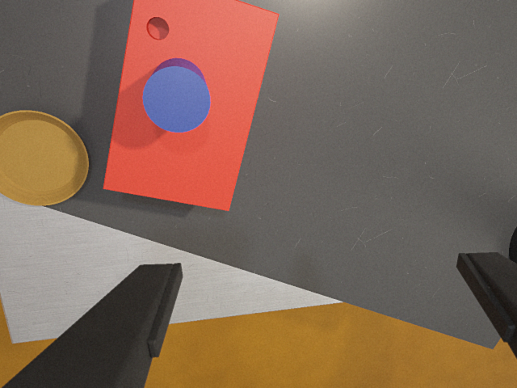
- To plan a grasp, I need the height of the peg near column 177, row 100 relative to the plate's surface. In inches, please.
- ~2.0 inches
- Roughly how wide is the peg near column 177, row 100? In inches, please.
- ~1.1 inches
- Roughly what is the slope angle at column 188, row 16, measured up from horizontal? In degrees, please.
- ~0°
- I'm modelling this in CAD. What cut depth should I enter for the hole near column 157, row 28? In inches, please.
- ~0.5 inches
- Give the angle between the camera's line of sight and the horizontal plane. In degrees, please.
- ~67°
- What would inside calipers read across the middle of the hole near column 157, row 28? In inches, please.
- ~0.4 inches
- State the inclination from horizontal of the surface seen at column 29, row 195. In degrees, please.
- ~50°
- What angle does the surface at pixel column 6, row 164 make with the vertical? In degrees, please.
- ~90°
